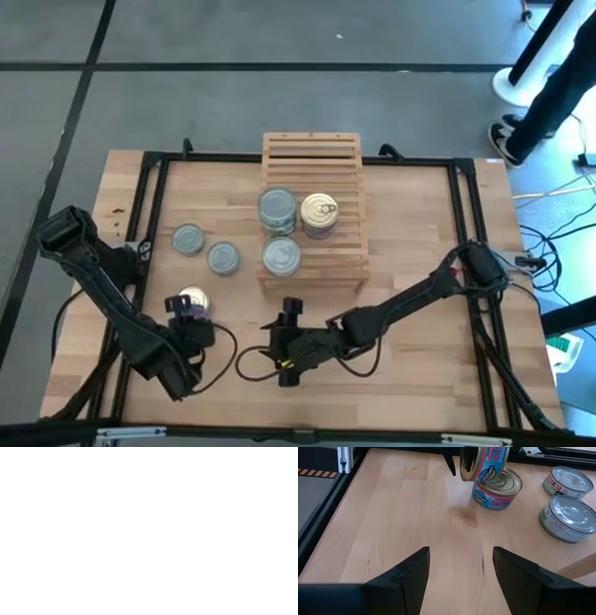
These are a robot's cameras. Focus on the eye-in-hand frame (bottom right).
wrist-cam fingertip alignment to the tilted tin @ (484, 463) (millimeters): right: 39 and up: 69
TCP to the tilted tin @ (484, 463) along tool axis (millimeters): 122
